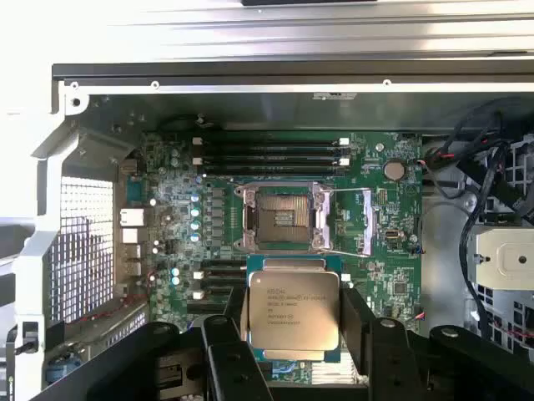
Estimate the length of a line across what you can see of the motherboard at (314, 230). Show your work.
True size ≈ 28.3 cm
Edge pixels: (147, 230), (417, 230)
Size in pixels = 417 - 147 = 270 px
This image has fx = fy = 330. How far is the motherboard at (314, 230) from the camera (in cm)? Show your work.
Depth = focal length · true size / size in pixels = 330 · 28.3 / 270 = 34.6 cm
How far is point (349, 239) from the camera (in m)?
0.34
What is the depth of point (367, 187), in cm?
34.0
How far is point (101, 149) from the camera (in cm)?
25.4
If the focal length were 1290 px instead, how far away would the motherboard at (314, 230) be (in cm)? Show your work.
Depth = focal length · true size / size in pixels = 1290 · 28.3 / 270 = 135.2 cm
